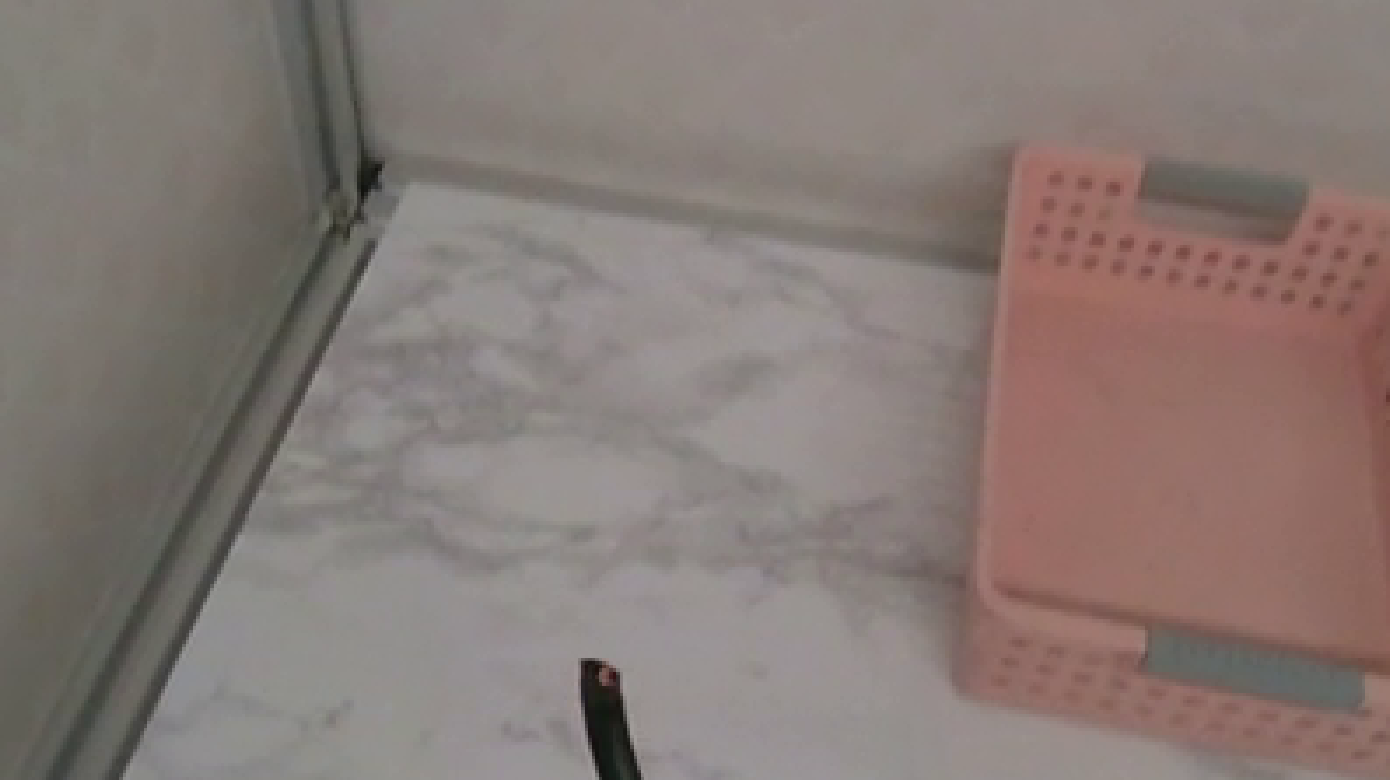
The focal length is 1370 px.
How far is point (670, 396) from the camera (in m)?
0.681
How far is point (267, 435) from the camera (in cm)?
66.2
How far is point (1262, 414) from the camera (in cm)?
68.2
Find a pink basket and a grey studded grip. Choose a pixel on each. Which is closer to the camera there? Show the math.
Pink basket: pixel (1251, 550), depth ≈ 63.1 cm
Grey studded grip: pixel (1206, 659), depth ≈ 50.2 cm
Depths: 50.2 < 63.1
Closer to the camera: grey studded grip
